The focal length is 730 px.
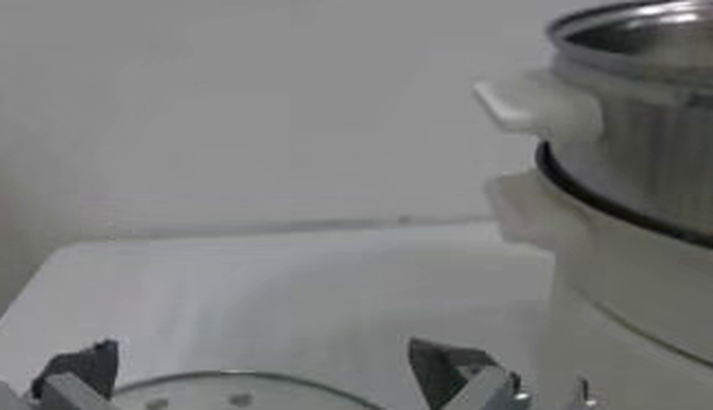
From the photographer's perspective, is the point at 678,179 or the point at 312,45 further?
the point at 312,45

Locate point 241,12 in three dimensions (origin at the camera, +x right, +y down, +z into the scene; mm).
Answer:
(-107, -178, 655)

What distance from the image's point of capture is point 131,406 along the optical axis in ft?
1.493

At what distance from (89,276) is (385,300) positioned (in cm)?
27.0

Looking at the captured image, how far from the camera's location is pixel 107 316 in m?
0.573

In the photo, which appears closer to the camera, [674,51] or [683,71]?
[683,71]

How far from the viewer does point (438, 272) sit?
2.075 ft

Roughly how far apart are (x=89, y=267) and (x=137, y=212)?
0.275 ft

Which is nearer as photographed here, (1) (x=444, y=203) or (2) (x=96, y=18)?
(2) (x=96, y=18)

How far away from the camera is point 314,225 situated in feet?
2.395

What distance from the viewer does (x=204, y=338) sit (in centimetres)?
53.9

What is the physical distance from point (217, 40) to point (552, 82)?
37.0 cm

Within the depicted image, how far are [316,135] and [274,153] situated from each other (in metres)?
0.044

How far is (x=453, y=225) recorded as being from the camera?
2.363ft

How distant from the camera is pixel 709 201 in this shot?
31.7 cm

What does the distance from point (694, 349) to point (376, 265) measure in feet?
1.066

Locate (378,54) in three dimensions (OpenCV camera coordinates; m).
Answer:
(0.017, -0.139, 0.675)

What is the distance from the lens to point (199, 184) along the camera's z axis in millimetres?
710

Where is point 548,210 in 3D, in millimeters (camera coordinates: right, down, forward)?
(94, 2, 388)

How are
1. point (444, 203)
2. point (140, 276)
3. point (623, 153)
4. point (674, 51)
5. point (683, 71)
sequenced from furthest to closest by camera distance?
point (444, 203)
point (140, 276)
point (674, 51)
point (623, 153)
point (683, 71)

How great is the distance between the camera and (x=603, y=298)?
0.379 metres

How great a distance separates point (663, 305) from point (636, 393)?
0.174ft

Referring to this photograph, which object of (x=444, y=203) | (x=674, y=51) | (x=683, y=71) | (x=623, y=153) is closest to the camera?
(x=683, y=71)
